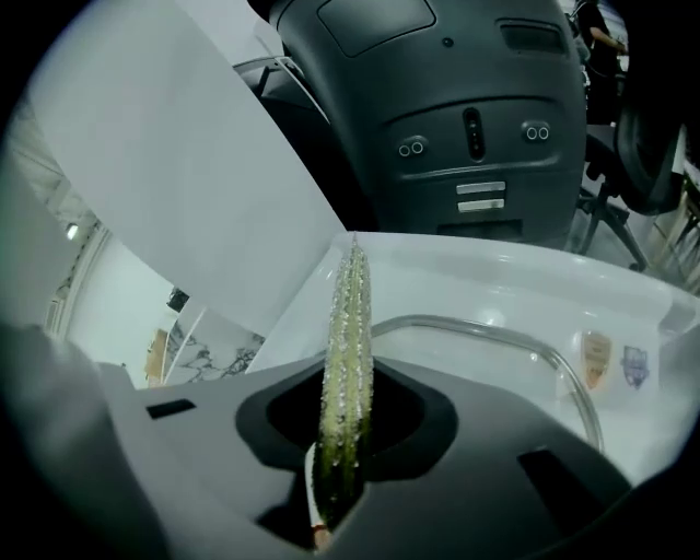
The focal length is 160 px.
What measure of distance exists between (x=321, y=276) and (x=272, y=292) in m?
0.083

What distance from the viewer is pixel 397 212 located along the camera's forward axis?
0.404 meters

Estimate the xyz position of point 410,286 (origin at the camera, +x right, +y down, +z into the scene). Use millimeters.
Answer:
(61, 10, 159)

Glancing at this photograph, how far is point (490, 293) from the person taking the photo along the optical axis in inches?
4.48

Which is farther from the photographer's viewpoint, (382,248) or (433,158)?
(433,158)

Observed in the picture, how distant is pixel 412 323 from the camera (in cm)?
14.0

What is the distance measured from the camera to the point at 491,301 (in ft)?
0.366

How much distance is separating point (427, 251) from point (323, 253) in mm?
183

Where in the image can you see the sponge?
(350, 328)

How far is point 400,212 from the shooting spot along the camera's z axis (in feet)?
1.308

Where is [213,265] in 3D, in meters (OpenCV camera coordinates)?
(-0.171, -0.013, 0.173)

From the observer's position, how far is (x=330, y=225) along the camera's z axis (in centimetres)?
29.1

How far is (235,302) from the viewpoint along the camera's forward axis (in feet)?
0.669

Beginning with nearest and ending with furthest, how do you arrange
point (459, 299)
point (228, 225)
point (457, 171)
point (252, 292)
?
1. point (459, 299)
2. point (228, 225)
3. point (252, 292)
4. point (457, 171)

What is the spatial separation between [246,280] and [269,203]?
0.111m

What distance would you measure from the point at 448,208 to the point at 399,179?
128 mm

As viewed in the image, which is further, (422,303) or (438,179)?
(438,179)

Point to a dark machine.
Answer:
[469, 109]

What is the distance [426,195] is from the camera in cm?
32.7
